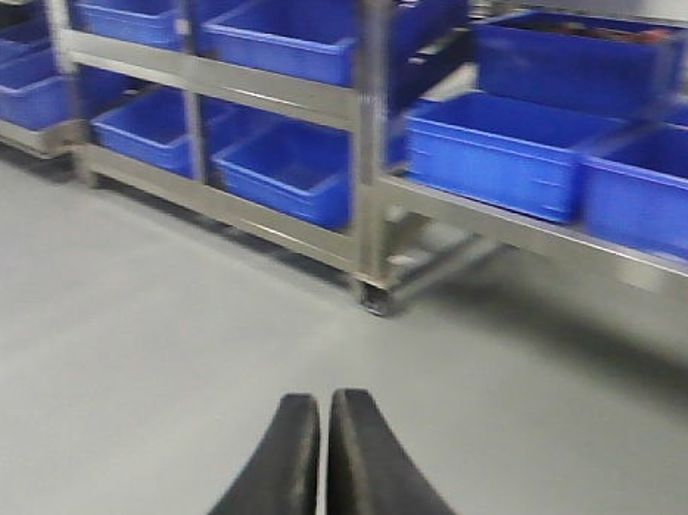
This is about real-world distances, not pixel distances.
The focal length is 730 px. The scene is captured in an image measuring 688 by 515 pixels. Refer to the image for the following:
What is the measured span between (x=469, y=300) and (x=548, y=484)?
0.686 meters

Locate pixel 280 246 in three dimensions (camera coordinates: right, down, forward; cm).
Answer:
(-20.0, -3.5, 228.9)

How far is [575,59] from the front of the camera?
174.1 centimetres

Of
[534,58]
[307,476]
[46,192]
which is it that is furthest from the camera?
[46,192]

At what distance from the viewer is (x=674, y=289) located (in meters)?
1.346

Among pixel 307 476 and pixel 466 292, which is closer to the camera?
pixel 307 476

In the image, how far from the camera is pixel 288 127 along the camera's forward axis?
2.311 metres

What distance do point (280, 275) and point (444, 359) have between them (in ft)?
1.942

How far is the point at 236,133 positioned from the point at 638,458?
5.035 ft

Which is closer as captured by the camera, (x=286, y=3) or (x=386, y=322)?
(x=386, y=322)

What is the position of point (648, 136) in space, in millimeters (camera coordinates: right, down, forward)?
(653, -261, 1588)

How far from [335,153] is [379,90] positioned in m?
0.538

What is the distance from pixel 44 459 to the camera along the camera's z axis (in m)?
1.453

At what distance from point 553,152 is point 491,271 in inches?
28.26

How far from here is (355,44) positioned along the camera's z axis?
167.9 centimetres

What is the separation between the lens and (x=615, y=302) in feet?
6.600

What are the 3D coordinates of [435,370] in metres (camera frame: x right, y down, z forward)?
(0.216, 0.267, 1.732)

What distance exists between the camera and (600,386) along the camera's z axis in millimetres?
1683

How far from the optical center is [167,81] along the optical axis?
7.323 ft

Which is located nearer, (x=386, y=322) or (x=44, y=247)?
(x=386, y=322)

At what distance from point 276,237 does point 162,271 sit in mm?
357

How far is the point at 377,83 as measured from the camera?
1.678 m

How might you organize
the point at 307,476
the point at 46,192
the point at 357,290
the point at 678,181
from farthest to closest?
the point at 46,192 > the point at 357,290 > the point at 678,181 > the point at 307,476
